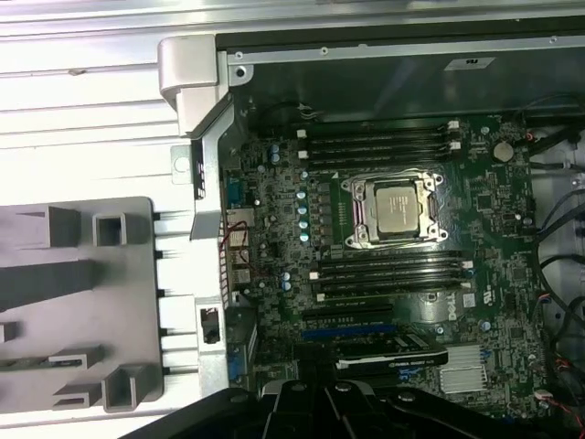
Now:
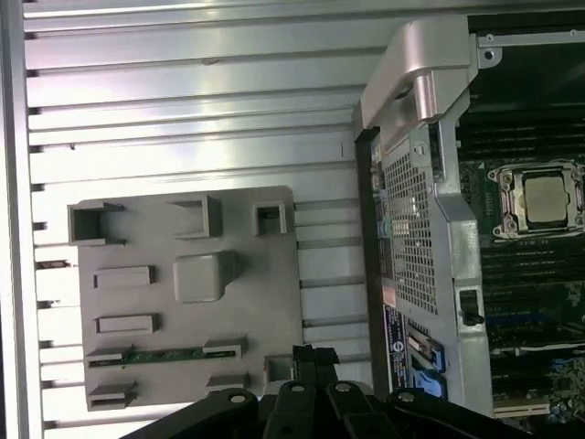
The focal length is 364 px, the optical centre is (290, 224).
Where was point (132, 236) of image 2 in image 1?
out of view
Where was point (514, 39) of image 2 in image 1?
[264, 57]
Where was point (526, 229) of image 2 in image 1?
[377, 239]
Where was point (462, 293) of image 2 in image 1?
[202, 311]
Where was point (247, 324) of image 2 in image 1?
[104, 332]
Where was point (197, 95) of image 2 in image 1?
[62, 106]
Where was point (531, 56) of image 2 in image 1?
[303, 71]
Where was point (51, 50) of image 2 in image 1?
out of view
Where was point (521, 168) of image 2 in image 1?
[374, 178]
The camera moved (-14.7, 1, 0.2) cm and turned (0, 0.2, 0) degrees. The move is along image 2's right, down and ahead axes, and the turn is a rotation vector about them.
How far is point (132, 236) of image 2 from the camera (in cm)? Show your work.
In image 1: out of view, so can't triangulate
Estimated depth ≈ 36.0 cm
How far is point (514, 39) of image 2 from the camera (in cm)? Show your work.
In image 1: (264, 57)
Lens distortion: small
Without the rotation = (264, 57) rotated by (0, -0.2, 0) degrees = (263, 57)
Parallax in x = 263 − 514 = -251 px
Pixels from centre = 263 − 290 = -27 px
Depth = (focal length × move right − pixels from centre × move ahead) / parallax = (364 × (-14.7) − (-27) × 0.2) / (-251) = (-5350.8 − (-5.4)) / (-251) = -5345.4 / (-251) = 21.3 cm
